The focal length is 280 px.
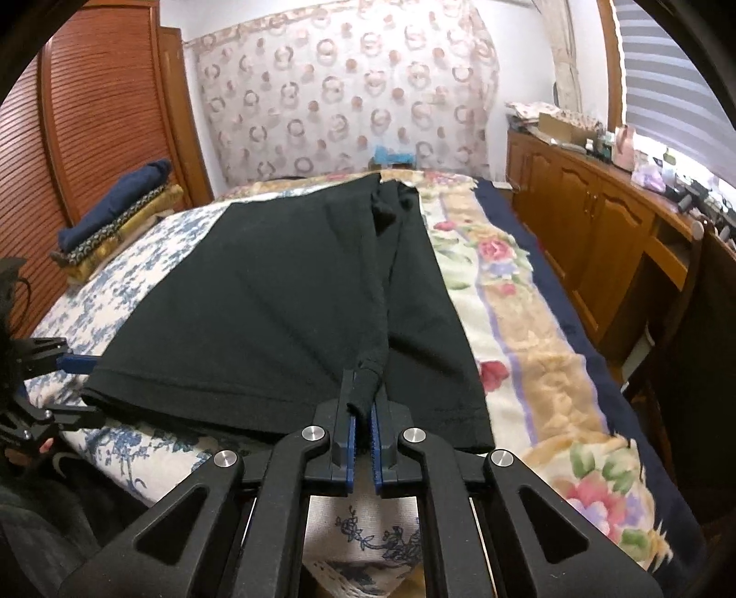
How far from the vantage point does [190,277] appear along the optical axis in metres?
0.239

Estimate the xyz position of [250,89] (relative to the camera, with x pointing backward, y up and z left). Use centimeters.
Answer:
(-160.2, 168.5, 86.9)

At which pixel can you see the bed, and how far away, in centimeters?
(543, 331), 49.8 centimeters

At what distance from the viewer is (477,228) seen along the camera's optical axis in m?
0.841

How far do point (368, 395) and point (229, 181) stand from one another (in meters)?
2.628

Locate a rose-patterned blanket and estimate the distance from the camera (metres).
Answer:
(529, 298), 0.578 metres

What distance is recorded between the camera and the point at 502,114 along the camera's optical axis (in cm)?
157.7

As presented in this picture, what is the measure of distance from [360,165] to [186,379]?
2.192m

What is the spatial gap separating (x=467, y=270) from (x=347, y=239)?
53.8 cm

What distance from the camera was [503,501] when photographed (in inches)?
1.92

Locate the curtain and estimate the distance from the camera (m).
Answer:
(349, 91), 1.631 m

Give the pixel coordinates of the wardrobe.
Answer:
[105,114]

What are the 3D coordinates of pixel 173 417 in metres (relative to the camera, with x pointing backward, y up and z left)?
(-0.131, -0.066, 0.111)

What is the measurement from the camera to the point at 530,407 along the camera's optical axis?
0.375m

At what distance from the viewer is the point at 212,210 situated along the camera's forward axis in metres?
0.454

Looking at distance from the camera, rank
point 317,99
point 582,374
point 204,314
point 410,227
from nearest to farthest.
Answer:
point 204,314 < point 410,227 < point 582,374 < point 317,99

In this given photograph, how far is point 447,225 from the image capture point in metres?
0.880

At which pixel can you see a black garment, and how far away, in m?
[258, 312], 0.181 m

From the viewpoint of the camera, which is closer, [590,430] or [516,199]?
[590,430]

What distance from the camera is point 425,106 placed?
1.642 meters

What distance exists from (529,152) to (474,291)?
1.503m

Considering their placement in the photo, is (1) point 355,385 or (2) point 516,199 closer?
(1) point 355,385
